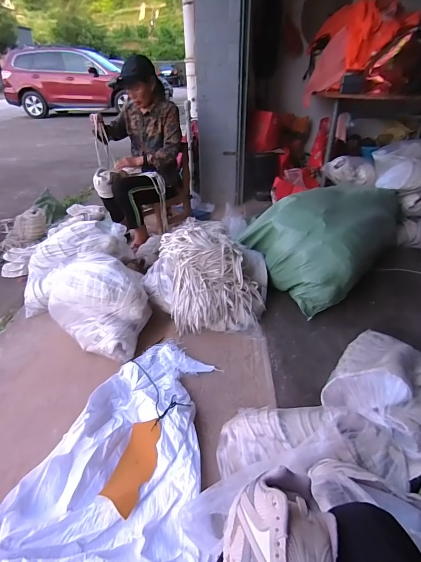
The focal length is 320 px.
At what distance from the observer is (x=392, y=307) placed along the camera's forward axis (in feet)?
5.193

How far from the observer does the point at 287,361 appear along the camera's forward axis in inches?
47.58

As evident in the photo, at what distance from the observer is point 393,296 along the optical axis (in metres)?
1.650

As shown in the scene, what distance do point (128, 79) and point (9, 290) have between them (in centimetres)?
140.5

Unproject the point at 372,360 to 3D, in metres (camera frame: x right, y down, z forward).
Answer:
(0.501, 0.245, 0.982)

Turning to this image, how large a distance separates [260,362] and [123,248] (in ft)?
3.080

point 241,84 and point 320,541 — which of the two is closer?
point 320,541

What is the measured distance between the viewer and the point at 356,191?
173.1 cm

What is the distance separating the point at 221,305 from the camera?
1299 millimetres

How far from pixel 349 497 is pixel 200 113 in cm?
244.3

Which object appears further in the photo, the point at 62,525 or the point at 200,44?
the point at 200,44

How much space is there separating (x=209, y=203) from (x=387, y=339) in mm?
1891

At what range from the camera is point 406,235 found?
2.018 metres

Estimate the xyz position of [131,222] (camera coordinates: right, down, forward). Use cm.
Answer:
(-48.8, -35.9, 195.7)

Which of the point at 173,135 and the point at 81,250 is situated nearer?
the point at 81,250

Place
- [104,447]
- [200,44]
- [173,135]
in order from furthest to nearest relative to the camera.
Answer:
[200,44], [173,135], [104,447]

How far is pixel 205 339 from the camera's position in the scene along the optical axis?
1354 millimetres

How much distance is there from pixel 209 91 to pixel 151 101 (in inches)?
22.50

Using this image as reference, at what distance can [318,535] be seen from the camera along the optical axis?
37.7 centimetres

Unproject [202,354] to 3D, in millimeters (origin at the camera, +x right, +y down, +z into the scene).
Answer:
(-30, 292, 1263)

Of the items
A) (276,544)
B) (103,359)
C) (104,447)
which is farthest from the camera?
(103,359)

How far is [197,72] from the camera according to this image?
2194 millimetres

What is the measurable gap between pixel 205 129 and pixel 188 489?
2.343 m
